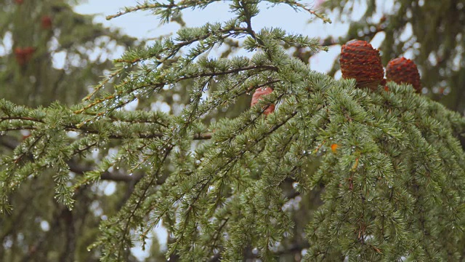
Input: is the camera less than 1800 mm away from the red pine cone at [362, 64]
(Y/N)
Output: Y.
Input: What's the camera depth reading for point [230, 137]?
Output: 1053 mm.
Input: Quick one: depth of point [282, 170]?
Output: 1062 mm.
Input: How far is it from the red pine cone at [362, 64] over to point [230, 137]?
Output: 256 mm.
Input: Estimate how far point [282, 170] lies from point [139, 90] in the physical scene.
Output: 228 mm.
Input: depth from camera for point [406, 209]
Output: 1009 mm.
